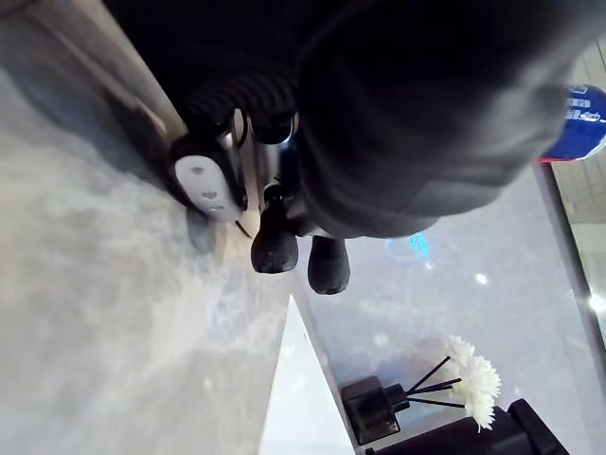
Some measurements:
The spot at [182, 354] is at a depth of 3 in.
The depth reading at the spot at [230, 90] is 3 in.
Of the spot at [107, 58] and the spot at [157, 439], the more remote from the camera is the spot at [107, 58].
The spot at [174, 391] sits 3 in from the camera.
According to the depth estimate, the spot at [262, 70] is 3 in from the camera.
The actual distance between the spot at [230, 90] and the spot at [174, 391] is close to 3 in.
